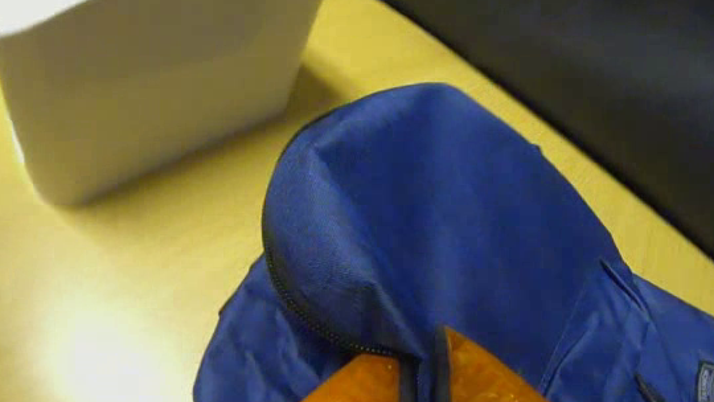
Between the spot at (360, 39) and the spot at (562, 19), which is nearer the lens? the spot at (562, 19)
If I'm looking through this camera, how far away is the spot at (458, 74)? 17.8 in
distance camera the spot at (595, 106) 15.4 in
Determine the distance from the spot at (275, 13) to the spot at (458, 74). 10.6 in
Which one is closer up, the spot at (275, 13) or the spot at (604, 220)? the spot at (275, 13)
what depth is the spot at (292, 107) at 13.8 in
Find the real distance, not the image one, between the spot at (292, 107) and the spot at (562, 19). 11.3 in
